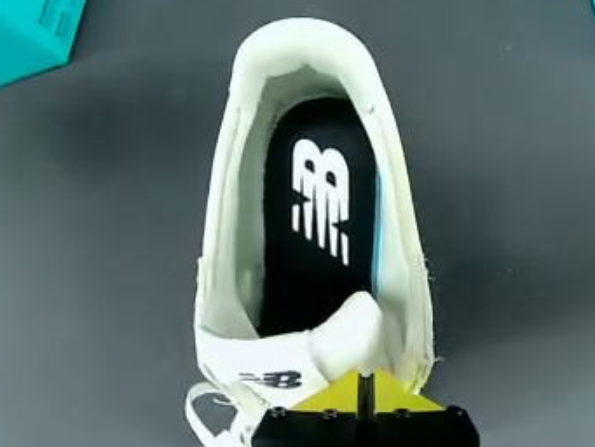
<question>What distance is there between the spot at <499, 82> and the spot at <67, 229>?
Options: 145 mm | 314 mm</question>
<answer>314 mm</answer>
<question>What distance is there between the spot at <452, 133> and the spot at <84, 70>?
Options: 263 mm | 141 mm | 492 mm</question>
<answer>263 mm</answer>
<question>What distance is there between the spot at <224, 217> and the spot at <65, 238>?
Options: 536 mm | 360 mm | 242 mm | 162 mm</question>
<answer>162 mm</answer>
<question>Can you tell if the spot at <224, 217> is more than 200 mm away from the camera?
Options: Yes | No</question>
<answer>No</answer>
